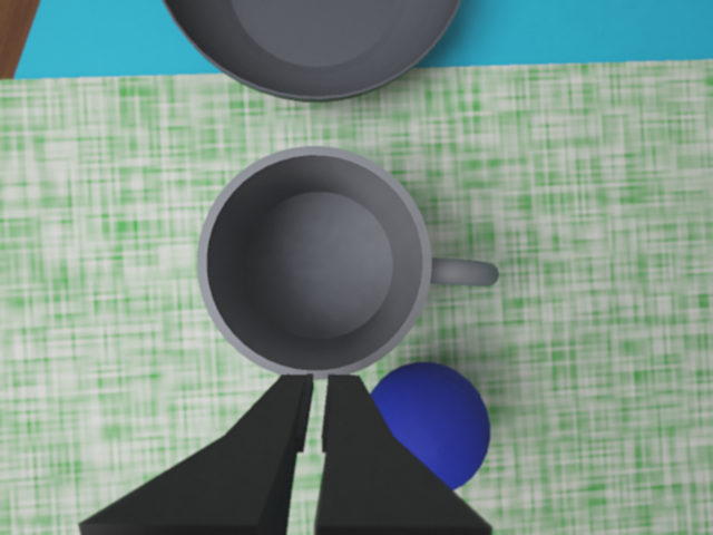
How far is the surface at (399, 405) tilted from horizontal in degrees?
49 deg
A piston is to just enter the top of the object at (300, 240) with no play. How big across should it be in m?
0.074m
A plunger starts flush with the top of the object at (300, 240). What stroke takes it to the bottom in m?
0.073m
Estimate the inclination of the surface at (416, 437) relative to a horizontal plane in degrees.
23 deg
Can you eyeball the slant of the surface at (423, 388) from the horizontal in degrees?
51 deg
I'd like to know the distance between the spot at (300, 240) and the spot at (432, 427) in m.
0.108m
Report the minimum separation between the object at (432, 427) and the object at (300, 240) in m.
0.018m
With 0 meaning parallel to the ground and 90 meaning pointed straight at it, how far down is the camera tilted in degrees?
86 deg
